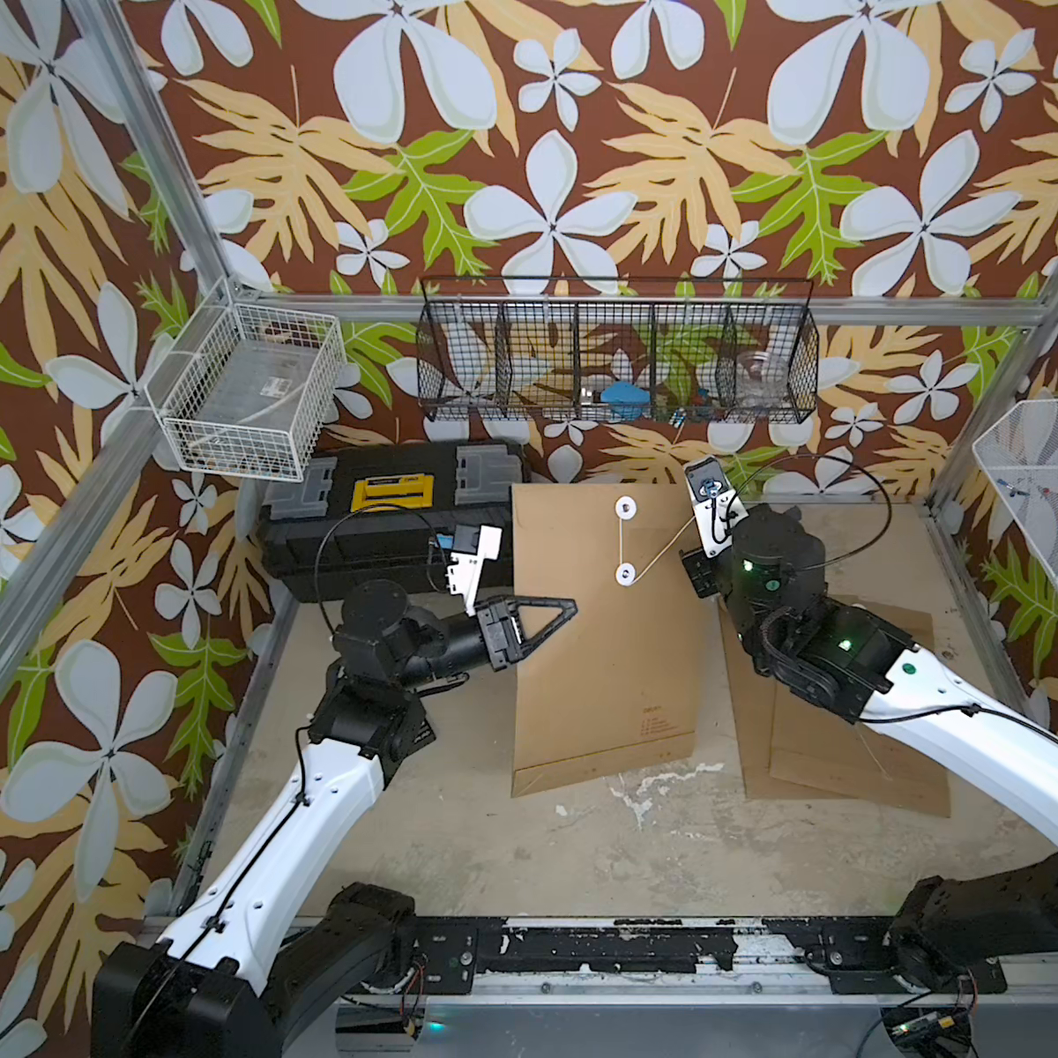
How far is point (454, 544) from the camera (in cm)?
63.4
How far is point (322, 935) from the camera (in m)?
0.583
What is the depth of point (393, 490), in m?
1.010
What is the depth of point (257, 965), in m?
0.416
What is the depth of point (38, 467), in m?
0.634
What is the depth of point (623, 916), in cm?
78.8
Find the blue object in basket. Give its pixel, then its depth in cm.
(629, 399), 96.1 cm
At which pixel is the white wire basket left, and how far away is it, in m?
(245, 391), 0.863 m
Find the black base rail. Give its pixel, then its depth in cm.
(851, 953), 76.1 cm
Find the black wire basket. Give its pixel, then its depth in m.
(580, 351), 0.991 m
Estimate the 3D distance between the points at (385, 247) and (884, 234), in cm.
68.5
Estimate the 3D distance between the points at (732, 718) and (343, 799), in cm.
59.9
